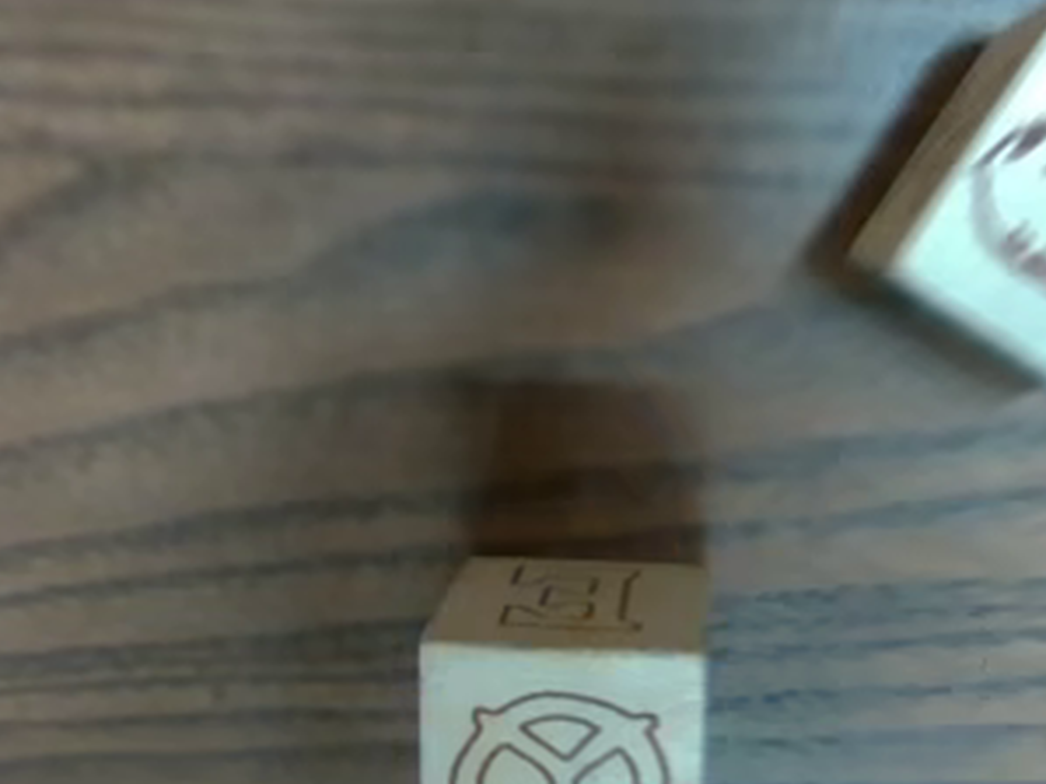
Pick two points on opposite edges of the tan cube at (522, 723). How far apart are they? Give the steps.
True size ≈ 3.0 cm
Opposite edges: (421, 719), (701, 732)
Apparent size = √((701 - 421)² + (732 - 719)²) = 280 px
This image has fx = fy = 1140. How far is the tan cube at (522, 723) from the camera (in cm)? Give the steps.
Distance from the camera = focal length × true size / apparent size = 1140 × 3.0 / 280 = 12.2 cm
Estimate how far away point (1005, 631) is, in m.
0.146
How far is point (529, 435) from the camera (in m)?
0.144
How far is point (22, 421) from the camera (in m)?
0.149
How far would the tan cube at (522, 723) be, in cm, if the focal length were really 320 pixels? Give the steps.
Distance from the camera = focal length × true size / apparent size = 320 × 3.0 / 280 = 3.4 cm
